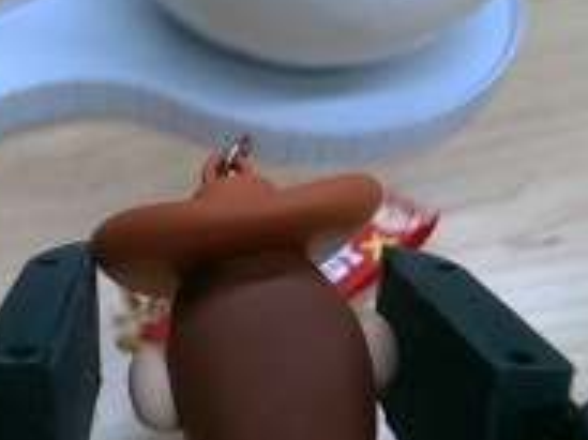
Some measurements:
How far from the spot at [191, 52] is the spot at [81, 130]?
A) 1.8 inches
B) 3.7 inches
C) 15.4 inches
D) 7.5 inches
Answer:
A)
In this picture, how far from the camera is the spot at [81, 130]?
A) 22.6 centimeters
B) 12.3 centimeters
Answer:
A)
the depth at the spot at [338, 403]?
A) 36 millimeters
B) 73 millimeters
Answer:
B)
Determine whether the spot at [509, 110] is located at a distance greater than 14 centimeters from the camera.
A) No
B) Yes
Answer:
B)
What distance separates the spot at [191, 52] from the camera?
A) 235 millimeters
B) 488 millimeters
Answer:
A)
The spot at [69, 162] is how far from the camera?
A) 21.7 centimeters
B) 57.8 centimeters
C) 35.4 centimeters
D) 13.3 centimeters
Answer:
A)
